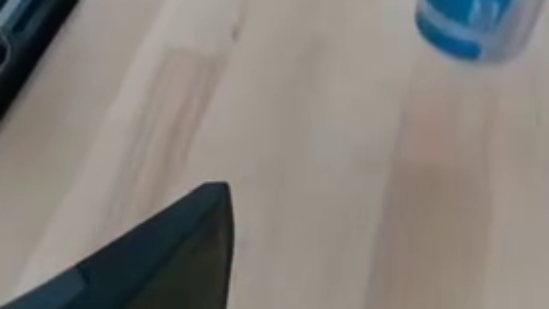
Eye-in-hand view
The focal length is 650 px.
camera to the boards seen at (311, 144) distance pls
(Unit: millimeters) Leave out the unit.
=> 306
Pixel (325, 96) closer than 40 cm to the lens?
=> Yes.
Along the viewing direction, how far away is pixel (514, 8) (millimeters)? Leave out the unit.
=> 247
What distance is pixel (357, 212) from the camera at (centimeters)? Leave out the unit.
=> 28.6
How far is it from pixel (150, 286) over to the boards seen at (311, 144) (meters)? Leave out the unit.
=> 0.236
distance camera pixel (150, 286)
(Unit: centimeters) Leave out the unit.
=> 7.3
